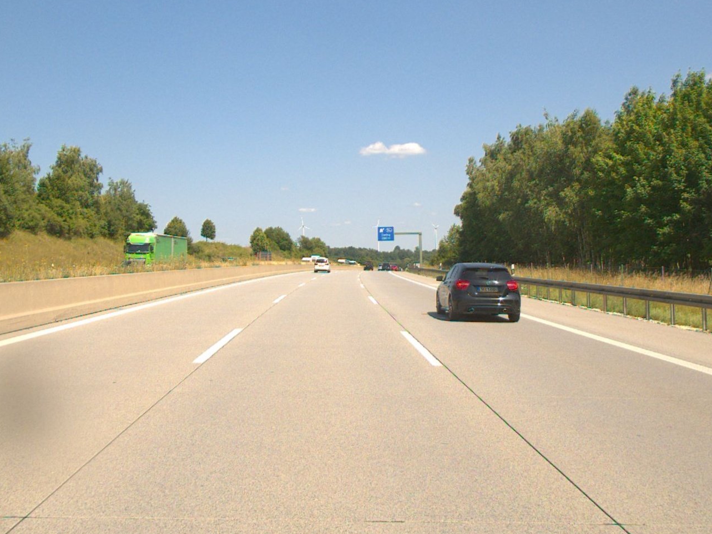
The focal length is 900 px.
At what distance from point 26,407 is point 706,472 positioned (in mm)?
6351

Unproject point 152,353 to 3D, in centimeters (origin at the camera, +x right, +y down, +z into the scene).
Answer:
(-315, 129, 1386)

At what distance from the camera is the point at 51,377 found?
36.5 ft

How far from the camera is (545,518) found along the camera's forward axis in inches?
215

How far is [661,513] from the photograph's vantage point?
559 centimetres

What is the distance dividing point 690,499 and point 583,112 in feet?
229

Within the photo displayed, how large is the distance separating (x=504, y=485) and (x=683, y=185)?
46.0 meters

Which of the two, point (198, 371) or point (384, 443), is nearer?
point (384, 443)

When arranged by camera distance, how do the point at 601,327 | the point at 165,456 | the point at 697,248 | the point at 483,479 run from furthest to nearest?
the point at 697,248
the point at 601,327
the point at 165,456
the point at 483,479

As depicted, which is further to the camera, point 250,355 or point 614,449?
point 250,355

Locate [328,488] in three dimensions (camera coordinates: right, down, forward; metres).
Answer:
(-0.18, 1.42, 6.05)

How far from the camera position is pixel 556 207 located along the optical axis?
71.6 meters

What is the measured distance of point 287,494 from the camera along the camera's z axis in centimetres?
588

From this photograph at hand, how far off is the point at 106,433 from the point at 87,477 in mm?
1520

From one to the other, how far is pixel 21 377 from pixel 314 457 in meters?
5.65

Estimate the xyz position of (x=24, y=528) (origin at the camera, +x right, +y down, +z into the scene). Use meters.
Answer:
(-1.86, 1.40, 5.03)

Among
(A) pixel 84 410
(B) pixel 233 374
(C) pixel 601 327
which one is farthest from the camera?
(C) pixel 601 327

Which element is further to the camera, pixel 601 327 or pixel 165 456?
pixel 601 327

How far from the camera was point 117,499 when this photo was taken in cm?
563

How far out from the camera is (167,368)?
39.6 feet

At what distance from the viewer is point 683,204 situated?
158 feet

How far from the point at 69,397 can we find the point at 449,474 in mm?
4792

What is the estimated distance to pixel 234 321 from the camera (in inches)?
828
